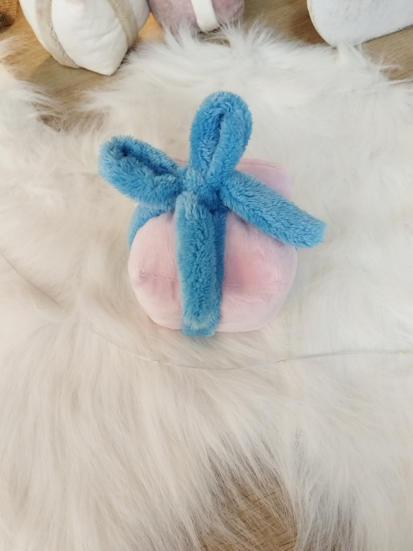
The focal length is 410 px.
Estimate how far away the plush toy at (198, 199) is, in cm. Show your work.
Edges: (124, 135), (211, 336)
Physical size: about 16.7 cm
Size in the image = sqrt((211 - 124)^2 + (336 - 135)^2) = 219 px
Depth = focal length * physical size / size in the image = 410 * 16.7 / 219 = 31.3 cm
